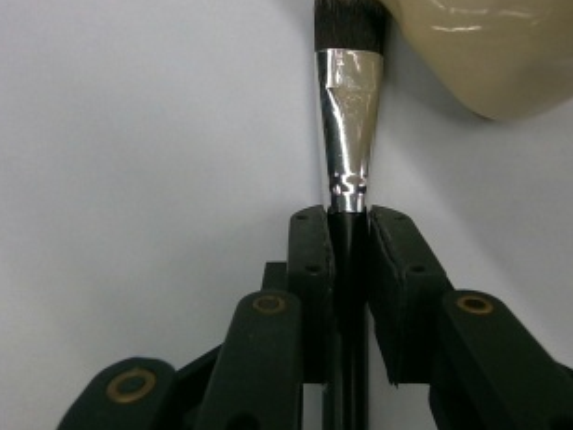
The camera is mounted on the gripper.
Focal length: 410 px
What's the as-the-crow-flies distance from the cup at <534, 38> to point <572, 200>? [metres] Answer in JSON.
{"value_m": 0.059}
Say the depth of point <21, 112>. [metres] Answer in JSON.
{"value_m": 0.114}
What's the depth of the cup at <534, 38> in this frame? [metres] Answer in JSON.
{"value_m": 0.072}
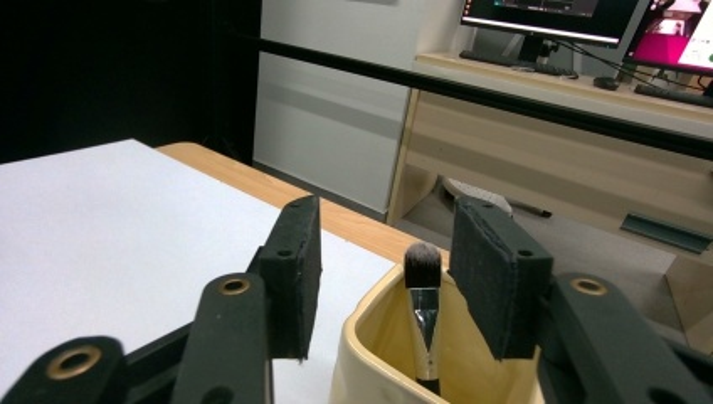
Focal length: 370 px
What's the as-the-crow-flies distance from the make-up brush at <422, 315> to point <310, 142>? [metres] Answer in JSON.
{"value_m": 1.572}
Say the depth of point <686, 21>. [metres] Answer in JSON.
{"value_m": 1.193}
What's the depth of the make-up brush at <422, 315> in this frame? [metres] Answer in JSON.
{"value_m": 0.188}
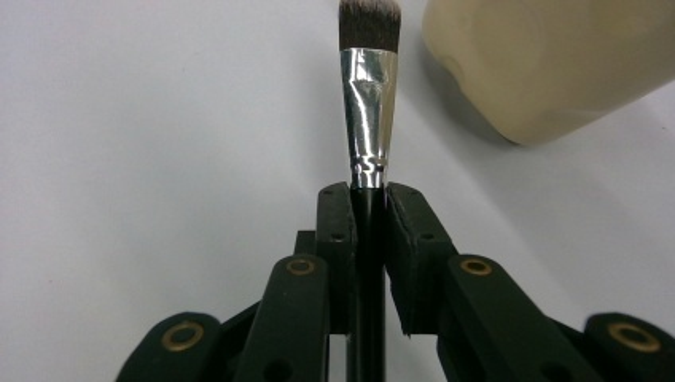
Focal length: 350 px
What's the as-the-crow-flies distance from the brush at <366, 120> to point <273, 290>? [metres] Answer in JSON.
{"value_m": 0.049}
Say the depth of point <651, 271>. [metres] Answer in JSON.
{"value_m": 0.142}
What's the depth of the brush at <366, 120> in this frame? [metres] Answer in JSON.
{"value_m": 0.089}
